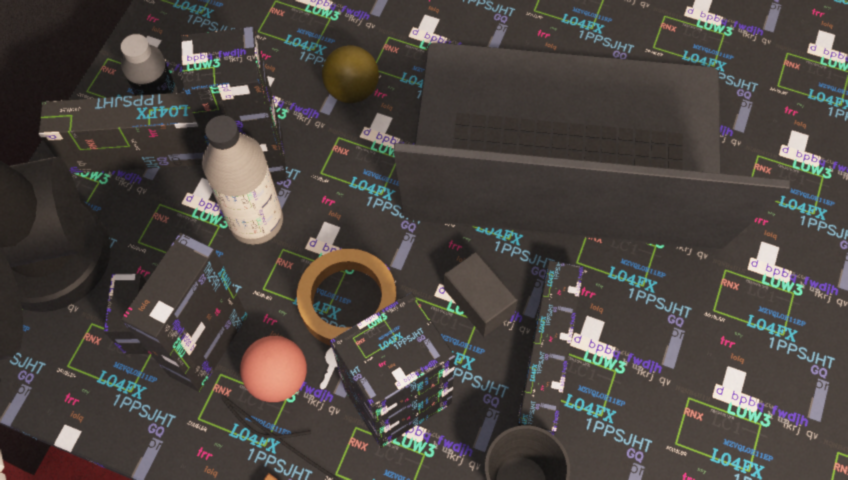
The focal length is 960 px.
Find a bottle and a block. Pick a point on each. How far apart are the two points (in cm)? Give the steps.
Bottle: at (145, 67), depth: about 107.7 cm
Block: at (479, 294), depth: about 99.5 cm
Difference in the image plane: about 44.7 cm
Depth difference = 107.7 - 99.5 = 8.2 cm
Distance = sqrt(difference in the image plane^2 + depth difference^2) = sqrt(44.7^2 + 8.2^2) = 45.4 cm
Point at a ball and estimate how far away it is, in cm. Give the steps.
Pixel: (350, 74)
Opposite edges: (322, 74), (378, 74)
Apparent size = 378 - 322 = 56 px
True size: about 6.4 cm
Depth = focal length * true size / apparent size = 960 * 6.4 / 56 = 109.7 cm
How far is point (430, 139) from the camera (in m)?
1.113
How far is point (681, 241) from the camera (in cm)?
104.4
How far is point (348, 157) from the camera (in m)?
1.117
